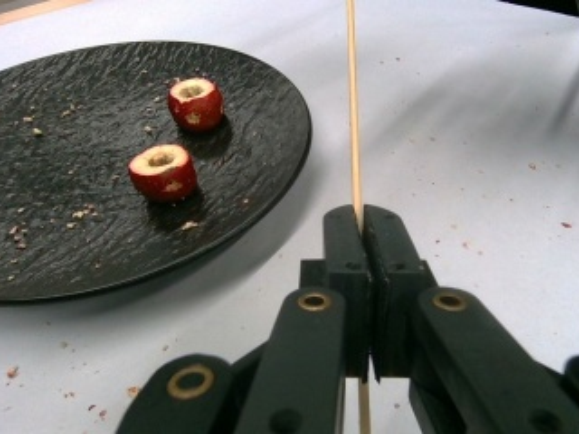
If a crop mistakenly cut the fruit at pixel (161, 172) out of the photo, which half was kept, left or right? Right.
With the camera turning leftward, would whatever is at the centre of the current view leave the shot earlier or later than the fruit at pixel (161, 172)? Earlier.
